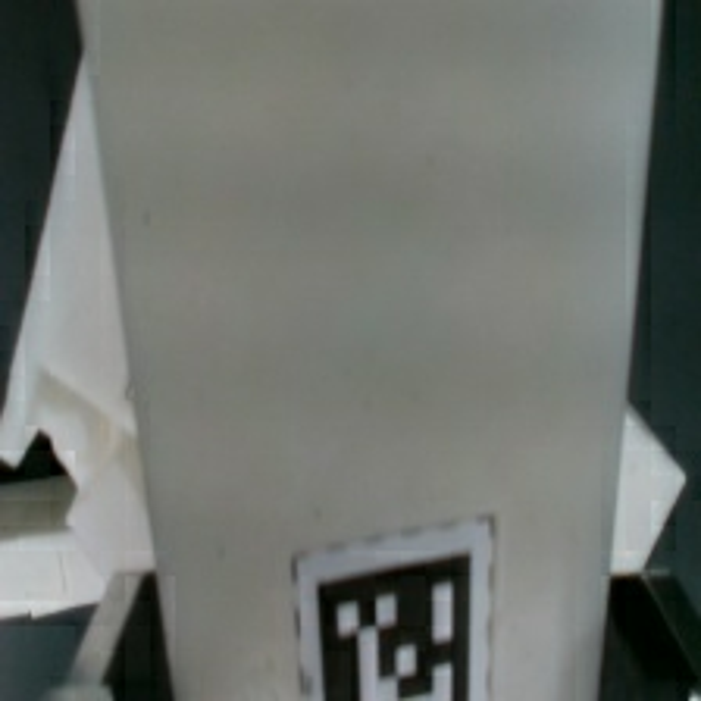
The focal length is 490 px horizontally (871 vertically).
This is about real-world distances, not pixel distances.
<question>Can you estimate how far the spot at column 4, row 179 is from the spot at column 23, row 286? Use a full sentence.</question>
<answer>The spot at column 23, row 286 and the spot at column 4, row 179 sit about 0.026m from each other.</answer>
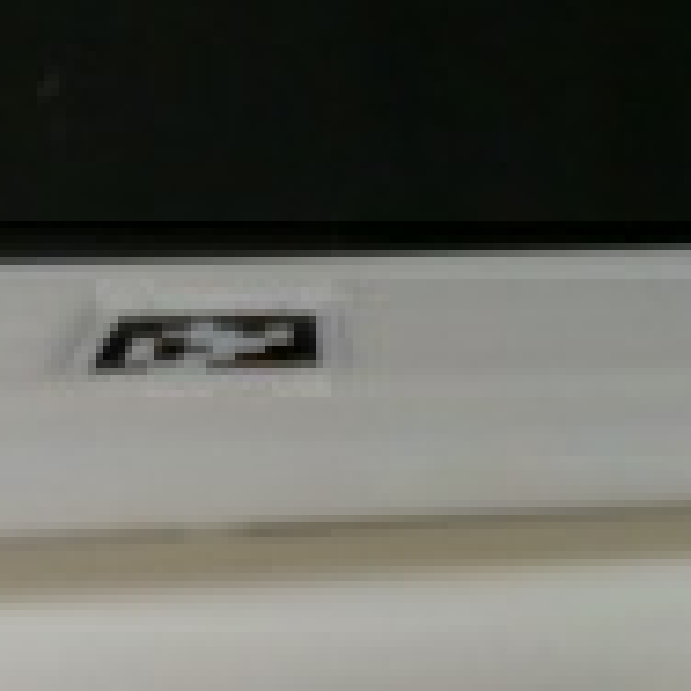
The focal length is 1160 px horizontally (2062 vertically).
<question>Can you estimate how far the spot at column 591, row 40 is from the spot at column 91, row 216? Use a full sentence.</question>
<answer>The spot at column 91, row 216 and the spot at column 591, row 40 sit about 0.060m from each other.</answer>
